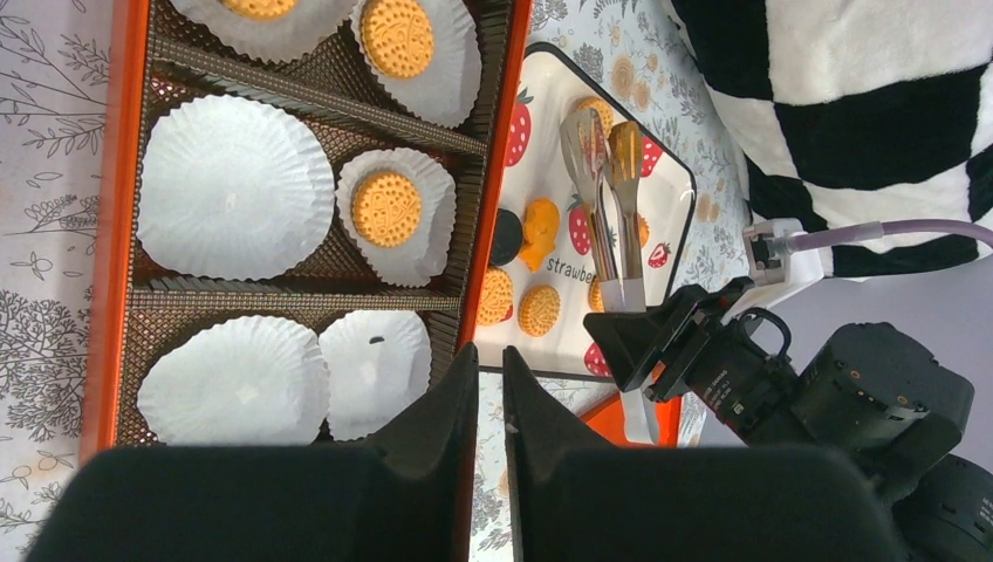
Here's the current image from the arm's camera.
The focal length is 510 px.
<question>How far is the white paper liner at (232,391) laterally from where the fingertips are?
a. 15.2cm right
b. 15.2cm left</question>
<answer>b. 15.2cm left</answer>
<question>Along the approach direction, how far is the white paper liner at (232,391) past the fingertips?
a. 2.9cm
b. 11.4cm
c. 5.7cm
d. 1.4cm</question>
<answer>c. 5.7cm</answer>
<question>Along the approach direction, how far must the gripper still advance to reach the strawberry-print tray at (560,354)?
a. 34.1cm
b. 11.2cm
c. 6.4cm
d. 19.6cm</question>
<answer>d. 19.6cm</answer>
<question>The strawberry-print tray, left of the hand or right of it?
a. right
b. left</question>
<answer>a. right</answer>
